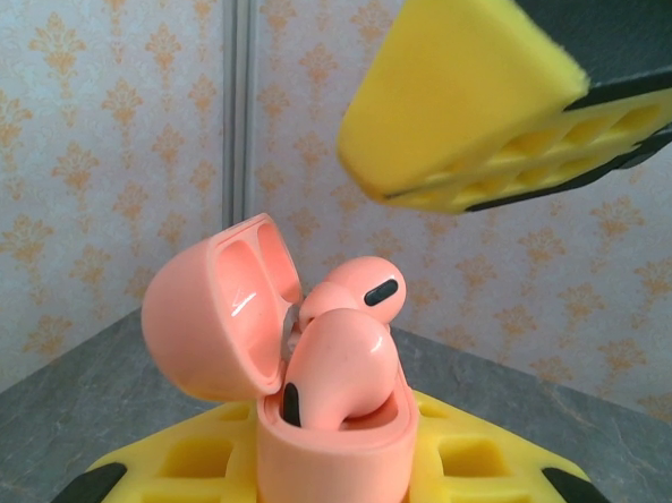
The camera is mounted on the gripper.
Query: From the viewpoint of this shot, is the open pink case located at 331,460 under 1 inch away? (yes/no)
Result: no
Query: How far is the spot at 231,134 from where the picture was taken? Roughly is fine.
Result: 28 inches
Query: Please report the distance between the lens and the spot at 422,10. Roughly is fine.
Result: 3 inches
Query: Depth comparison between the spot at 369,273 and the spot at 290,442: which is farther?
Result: the spot at 369,273
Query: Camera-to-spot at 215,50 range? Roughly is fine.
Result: 25 inches
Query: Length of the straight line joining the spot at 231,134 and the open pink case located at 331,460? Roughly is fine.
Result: 28 inches
